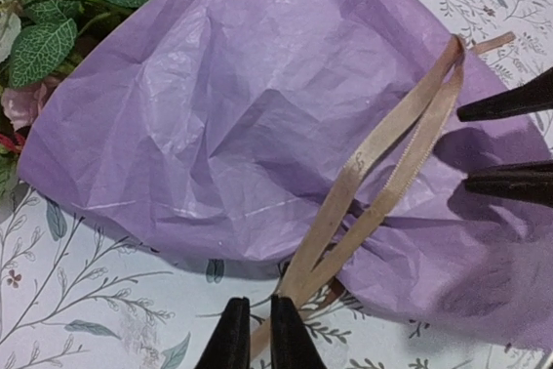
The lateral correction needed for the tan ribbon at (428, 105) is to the right.
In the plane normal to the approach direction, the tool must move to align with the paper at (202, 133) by 2 cm to the left and 3 cm up.
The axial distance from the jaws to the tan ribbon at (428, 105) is 6 cm.
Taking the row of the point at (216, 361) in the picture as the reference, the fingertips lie above it.
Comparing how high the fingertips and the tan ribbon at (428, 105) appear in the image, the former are lower.
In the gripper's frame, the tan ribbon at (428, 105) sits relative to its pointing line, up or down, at 4 cm up.
